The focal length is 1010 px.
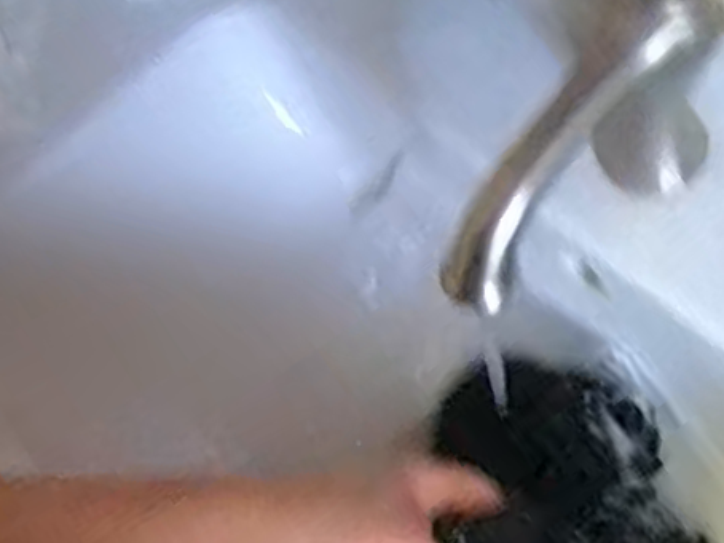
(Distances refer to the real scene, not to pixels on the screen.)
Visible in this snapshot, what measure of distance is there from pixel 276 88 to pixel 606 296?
223mm

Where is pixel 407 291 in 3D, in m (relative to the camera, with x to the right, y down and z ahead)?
(0.026, 0.011, 0.579)

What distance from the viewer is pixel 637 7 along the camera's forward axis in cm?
36.5

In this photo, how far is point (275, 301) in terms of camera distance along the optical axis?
586mm

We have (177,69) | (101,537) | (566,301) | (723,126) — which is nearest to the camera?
(101,537)

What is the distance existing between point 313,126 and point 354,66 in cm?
4.3

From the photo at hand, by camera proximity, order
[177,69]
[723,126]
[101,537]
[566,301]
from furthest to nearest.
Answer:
[177,69] → [566,301] → [723,126] → [101,537]

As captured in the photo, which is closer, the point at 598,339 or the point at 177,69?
the point at 598,339

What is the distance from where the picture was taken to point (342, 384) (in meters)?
0.58

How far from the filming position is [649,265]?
0.50 meters

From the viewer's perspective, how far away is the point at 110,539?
0.39 m

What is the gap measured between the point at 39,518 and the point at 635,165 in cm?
30.1

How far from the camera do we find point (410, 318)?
57.9cm

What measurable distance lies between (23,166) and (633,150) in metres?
0.32

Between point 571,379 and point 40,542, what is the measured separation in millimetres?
256

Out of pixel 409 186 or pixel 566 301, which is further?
pixel 409 186

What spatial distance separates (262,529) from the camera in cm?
41.4

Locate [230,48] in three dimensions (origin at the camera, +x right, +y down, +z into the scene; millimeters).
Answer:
(-74, -126, 578)

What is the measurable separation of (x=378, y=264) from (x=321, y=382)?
0.07 meters

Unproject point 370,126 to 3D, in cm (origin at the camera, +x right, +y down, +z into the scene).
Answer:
(0.5, -8.4, 58.4)

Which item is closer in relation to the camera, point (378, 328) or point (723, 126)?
point (723, 126)

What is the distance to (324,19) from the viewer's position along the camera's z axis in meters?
0.57

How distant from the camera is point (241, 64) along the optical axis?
0.58m
